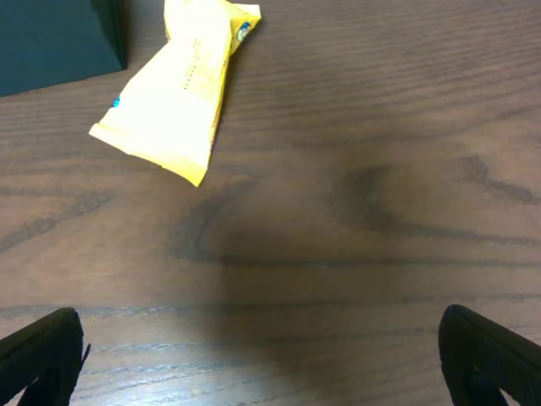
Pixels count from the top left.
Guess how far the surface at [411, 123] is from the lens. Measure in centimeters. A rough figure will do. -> Its depth is about 23cm.
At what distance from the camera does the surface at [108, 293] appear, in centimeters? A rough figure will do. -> Close to 19cm.
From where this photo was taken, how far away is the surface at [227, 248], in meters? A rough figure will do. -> It's 0.20m away.
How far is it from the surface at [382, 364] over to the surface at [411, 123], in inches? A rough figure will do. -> Estimated: 6in.
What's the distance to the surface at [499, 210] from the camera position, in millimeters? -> The depth is 213mm.
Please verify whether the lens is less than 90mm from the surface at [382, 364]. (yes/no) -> no
